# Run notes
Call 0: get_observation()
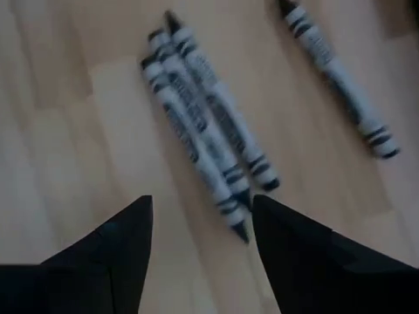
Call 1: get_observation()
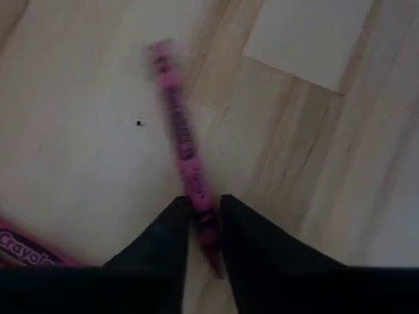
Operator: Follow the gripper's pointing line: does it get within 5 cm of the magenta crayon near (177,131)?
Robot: Yes.
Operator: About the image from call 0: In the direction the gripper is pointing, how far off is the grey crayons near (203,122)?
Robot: About 2.3 cm.
